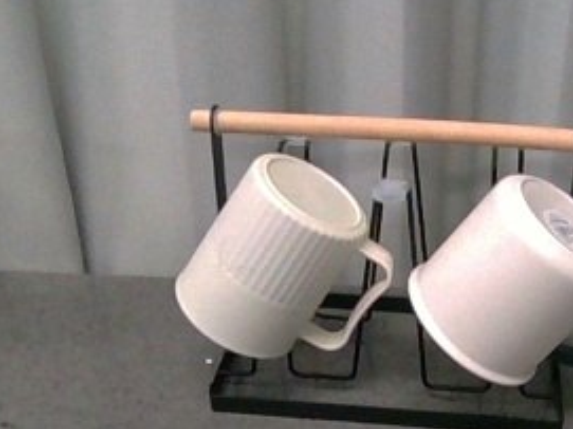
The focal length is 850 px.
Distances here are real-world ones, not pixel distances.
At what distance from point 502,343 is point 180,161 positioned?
30.8 centimetres

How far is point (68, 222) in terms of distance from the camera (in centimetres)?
71.1

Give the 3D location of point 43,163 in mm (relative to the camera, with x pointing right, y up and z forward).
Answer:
(-185, 38, 679)

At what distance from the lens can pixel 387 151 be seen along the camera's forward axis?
53.6 cm

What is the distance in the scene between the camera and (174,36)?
608 mm

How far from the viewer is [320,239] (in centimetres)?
45.6

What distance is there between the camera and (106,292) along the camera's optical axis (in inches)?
27.04

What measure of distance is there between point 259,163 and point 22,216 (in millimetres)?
300

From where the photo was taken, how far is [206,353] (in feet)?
1.98

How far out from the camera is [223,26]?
60.5 centimetres

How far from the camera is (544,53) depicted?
592 mm

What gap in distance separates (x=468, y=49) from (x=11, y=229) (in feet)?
1.28

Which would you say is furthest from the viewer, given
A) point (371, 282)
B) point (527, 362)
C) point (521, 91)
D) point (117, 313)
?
point (117, 313)

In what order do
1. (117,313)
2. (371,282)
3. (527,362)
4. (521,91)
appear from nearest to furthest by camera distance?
(527,362)
(371,282)
(521,91)
(117,313)

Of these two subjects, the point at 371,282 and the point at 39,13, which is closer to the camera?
the point at 371,282

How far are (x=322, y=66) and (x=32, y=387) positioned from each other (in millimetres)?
303

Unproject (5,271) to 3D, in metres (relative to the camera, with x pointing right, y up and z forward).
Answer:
(-0.230, -0.049, 0.723)

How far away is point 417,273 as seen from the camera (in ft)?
1.60

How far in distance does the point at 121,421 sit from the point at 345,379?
14.7cm

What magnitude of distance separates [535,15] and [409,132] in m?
0.16

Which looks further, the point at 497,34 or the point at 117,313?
the point at 117,313

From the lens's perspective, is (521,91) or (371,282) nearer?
(371,282)

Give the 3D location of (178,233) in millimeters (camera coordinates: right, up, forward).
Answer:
(-84, -16, 688)
